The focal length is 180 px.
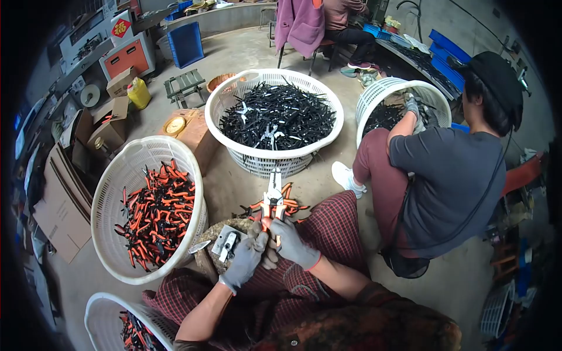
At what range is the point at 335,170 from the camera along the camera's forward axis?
100.6 centimetres

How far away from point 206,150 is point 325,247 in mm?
767

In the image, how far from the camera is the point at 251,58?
1.644 m

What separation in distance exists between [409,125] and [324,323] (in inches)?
25.53

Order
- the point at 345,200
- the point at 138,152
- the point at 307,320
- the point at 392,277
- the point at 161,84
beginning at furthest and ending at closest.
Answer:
the point at 161,84 → the point at 392,277 → the point at 138,152 → the point at 345,200 → the point at 307,320

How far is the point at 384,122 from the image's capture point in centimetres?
98.6

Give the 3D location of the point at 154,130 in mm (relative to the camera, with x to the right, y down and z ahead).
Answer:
(-1006, -400, 1057)

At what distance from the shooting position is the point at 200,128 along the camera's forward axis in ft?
2.698

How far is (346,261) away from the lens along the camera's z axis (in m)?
0.454

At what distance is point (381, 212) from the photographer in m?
0.597

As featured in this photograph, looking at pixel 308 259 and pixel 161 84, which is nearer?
pixel 308 259

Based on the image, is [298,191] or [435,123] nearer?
[435,123]

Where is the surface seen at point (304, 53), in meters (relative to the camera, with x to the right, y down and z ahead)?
(0.148, -1.037, 1.176)

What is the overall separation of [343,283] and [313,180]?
0.706m

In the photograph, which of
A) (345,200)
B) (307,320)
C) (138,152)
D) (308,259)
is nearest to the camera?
(307,320)

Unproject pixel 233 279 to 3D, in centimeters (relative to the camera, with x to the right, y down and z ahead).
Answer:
(-10.1, 18.5, 29.8)

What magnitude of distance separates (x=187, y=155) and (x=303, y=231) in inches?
20.31

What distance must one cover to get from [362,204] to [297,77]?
2.724 ft

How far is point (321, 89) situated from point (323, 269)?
35.79 inches

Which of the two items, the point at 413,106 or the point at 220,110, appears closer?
the point at 413,106

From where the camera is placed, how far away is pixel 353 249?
46.4cm

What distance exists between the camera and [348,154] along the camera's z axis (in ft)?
3.535

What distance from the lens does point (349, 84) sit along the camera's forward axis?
150.5 cm
